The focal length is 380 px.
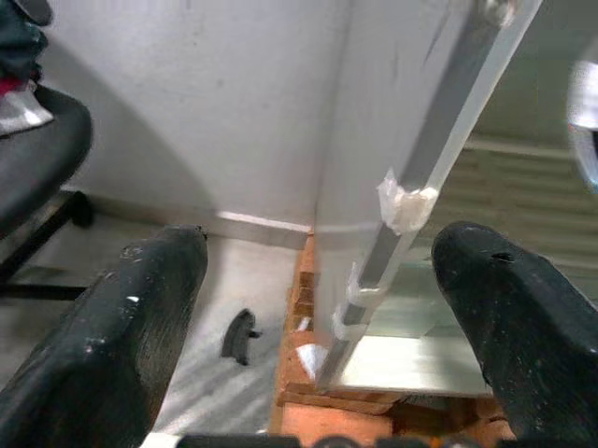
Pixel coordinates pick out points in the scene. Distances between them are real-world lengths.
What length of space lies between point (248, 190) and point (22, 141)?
0.456 metres

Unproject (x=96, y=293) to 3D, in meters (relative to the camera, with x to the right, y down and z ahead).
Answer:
(-0.035, 0.011, 0.064)

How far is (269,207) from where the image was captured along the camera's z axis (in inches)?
36.42

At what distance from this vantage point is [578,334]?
0.190 feet

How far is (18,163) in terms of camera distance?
0.497m

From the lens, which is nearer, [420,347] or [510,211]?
[510,211]

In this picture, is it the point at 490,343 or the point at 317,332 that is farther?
the point at 317,332

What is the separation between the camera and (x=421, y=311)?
54.9 cm

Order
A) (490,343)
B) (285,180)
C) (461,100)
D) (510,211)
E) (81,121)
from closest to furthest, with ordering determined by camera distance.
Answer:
(490,343) → (461,100) → (510,211) → (81,121) → (285,180)

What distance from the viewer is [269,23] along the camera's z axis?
1.993 ft

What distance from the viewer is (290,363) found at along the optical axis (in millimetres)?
651

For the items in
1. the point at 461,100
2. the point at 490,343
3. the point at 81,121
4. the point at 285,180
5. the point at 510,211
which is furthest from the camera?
the point at 285,180

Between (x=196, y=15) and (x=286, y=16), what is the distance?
0.147 meters

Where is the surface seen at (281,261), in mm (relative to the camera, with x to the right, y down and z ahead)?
(-53, 92, 973)

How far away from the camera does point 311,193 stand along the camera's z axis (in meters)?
0.875

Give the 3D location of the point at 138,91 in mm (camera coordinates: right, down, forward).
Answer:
(-314, -260, 729)

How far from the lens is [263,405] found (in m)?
0.772

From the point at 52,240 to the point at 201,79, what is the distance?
57.1 cm

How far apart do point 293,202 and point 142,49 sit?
0.435m

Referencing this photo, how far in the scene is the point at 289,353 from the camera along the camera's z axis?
667mm

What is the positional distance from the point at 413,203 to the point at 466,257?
169mm

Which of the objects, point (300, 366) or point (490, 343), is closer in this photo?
point (490, 343)

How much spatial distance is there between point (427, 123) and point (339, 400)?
60.0 centimetres
